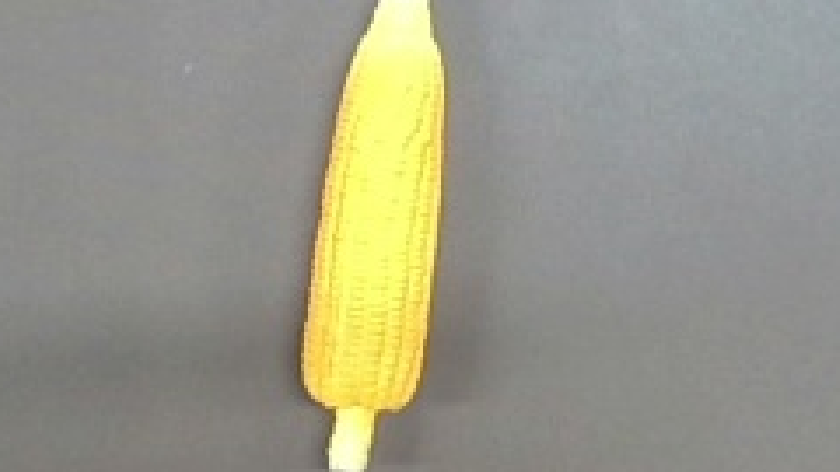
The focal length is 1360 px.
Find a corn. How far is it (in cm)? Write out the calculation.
Pixel: (372, 242)
Endpoints: (323, 214), (434, 227)
Span in the image = sqrt((434 - 323)^2 + (227 - 214)^2) = 112 px
True span ≈ 4.5 cm
Depth = focal length * true span / span in the image = 1360 * 4.5 / 112 = 54.6 cm
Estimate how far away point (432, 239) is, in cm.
55.7
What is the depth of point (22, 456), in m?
0.601
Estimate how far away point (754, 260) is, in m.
0.588
